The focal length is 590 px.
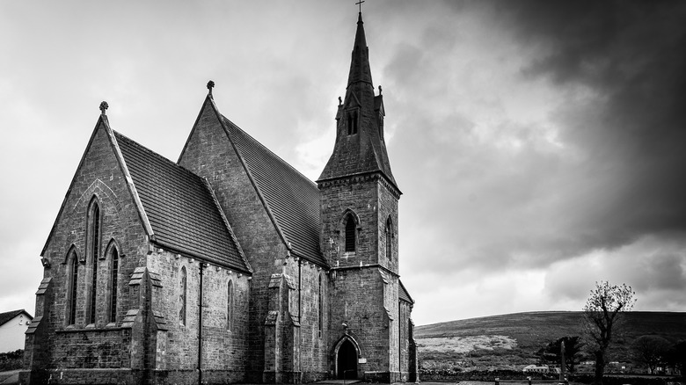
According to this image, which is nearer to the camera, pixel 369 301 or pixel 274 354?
pixel 274 354

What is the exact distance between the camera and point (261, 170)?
1522 inches

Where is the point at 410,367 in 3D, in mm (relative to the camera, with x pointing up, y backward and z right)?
(-13986, -46969, 5363)

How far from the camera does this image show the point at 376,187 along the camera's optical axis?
3888cm

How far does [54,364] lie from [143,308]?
217 inches

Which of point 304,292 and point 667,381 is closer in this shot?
point 304,292

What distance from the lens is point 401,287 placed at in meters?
50.8

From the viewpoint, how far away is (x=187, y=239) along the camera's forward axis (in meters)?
29.8

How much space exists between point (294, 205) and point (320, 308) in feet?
25.0

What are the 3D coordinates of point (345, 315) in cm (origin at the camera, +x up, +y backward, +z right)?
(-782, -3756, 14)

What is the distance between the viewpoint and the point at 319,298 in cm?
3688

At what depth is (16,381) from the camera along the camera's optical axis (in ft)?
101

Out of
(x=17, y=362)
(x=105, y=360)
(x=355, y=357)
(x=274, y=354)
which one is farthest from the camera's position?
(x=17, y=362)

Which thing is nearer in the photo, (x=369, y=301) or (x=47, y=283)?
(x=47, y=283)

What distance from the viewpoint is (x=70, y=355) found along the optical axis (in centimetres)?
2642

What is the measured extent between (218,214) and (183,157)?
16.5ft

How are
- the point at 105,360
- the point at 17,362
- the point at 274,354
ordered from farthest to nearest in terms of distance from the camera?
the point at 17,362 → the point at 274,354 → the point at 105,360

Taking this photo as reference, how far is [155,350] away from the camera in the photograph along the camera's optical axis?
24.8 metres

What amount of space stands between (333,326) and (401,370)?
6.80 metres

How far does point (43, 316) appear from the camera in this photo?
27469mm

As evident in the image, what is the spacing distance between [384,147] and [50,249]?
23334 millimetres

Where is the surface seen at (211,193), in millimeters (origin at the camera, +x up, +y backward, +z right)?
(-81, -36250, -8089)

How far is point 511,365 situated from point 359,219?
43.0 metres
